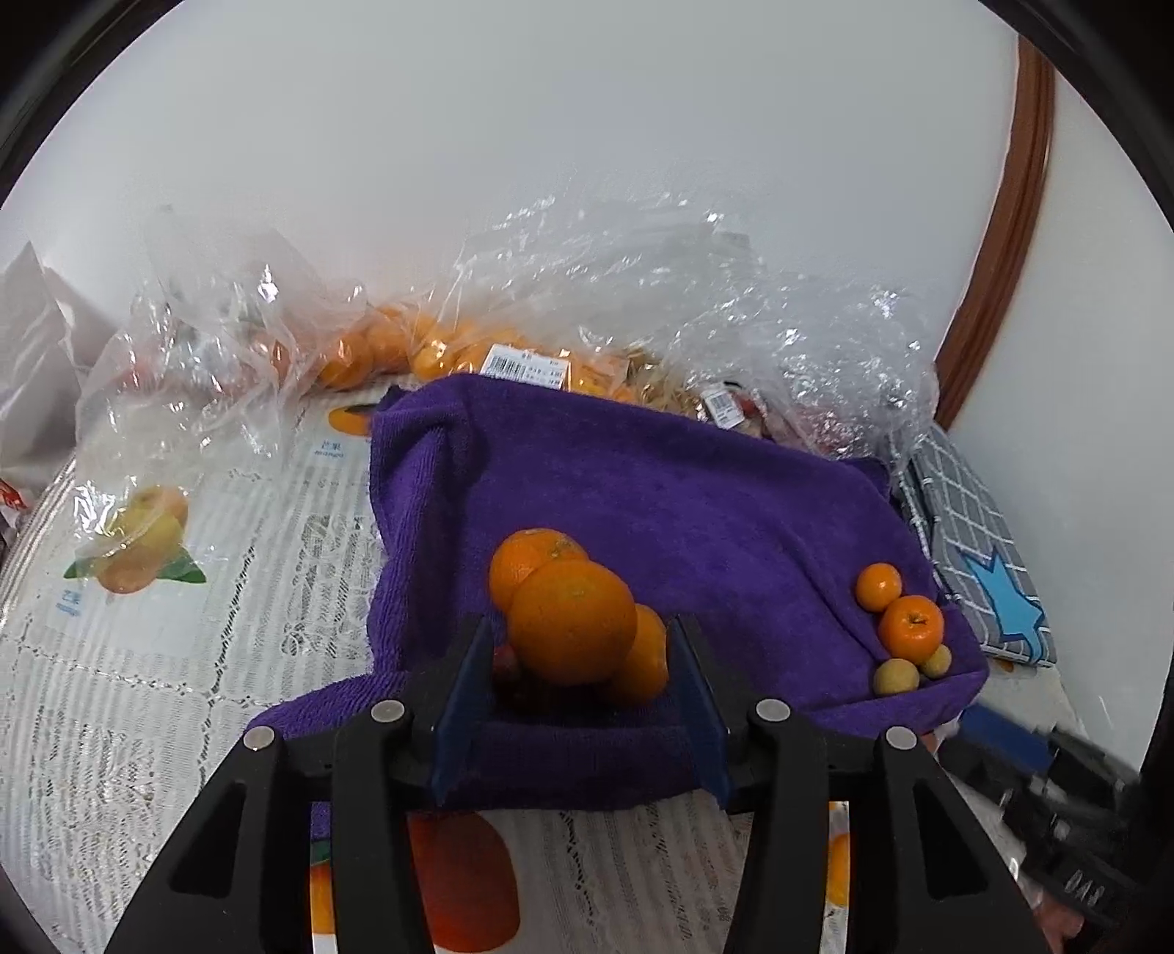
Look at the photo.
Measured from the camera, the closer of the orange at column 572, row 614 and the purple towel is the orange.
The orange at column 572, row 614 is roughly 4 centimeters across.
